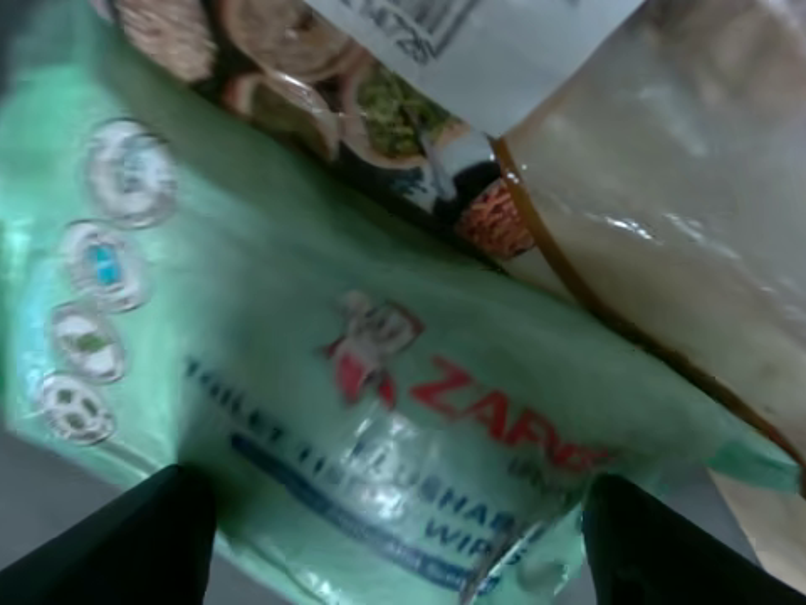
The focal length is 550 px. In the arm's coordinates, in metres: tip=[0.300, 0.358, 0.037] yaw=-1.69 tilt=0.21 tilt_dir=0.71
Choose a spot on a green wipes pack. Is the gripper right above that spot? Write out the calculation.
Green wipes pack: at (276, 387)
Where the gripper would land: (389, 497)
Gap right in the image ≈ -0.015 m
Gap up in the image ≈ 0.026 m
Image right, in the arm's axes = (cos(yaw), sin(yaw)) = (cos(-1.69), sin(-1.69)) = (-0.119, -0.993)
Image up, in the arm's axes = (-sin(yaw), cos(yaw)) = (0.993, -0.119)
Move = gap right × image right + gap up × image up = -0.015 × (-0.119, -0.993) + 0.026 × (0.993, -0.119) = (0.028, 0.012) m
Goal = tip + move = (0.300, 0.358) + (0.028, 0.012) = (0.328, 0.370) m
Distance to move = √(0.028² + 0.012²) = 0.030 m
Lined up (within 0.02 m)? 0.030 ≥ 0.02, so no
